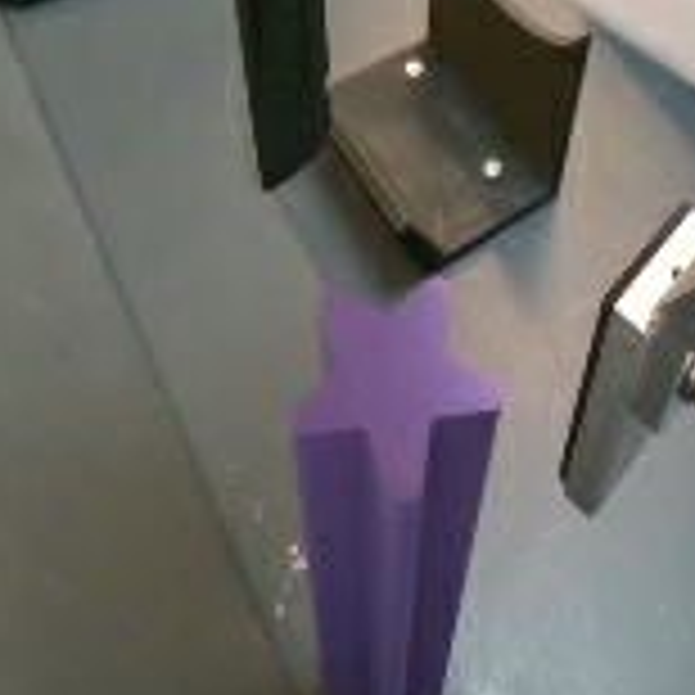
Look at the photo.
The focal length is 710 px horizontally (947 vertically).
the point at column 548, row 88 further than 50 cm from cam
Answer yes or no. No.
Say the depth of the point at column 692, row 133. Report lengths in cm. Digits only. 40.6
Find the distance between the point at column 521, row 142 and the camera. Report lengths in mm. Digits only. 387
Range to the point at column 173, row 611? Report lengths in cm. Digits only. 24.2
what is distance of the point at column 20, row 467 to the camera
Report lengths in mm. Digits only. 241
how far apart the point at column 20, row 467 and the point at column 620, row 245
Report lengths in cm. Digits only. 29.1
